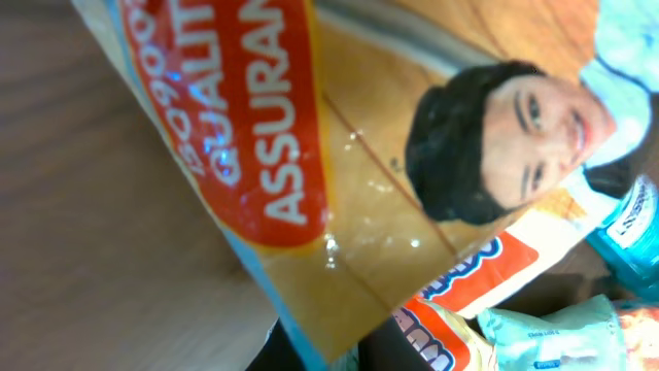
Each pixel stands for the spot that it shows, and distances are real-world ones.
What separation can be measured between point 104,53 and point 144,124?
0.042m

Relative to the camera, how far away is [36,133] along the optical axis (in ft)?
0.551

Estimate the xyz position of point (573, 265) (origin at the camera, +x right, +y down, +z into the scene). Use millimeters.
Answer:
(201, 66, 269)

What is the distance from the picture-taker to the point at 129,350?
0.584 feet

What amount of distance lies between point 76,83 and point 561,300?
361mm

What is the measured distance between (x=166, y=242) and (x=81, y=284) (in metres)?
0.045

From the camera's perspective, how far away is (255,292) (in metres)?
0.199

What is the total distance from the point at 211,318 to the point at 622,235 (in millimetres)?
295

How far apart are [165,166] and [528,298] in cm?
27.1

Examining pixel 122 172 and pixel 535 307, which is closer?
pixel 122 172

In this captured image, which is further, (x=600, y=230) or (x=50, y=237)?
(x=600, y=230)

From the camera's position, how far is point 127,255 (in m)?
0.179

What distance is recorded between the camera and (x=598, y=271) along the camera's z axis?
0.277 m

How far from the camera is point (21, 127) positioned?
16.6 centimetres

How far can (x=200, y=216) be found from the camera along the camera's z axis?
0.191 metres

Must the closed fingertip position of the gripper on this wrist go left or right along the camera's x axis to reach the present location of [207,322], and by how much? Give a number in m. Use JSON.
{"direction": "left", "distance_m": 0.068}

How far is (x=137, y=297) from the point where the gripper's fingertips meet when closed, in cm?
13.6

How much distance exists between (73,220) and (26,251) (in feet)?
0.082

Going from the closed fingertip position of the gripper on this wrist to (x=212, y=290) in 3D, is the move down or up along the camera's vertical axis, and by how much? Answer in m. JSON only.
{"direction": "down", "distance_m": 0.026}

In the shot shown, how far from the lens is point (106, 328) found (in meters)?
0.175

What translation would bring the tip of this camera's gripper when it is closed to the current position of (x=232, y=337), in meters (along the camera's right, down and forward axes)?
(-0.055, 0.055, 0.100)

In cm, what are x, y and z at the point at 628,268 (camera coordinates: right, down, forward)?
(23.6, 6.6, 25.8)

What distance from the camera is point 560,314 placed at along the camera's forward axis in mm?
240

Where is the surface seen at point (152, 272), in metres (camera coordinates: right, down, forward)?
(-0.095, 0.049, 0.183)
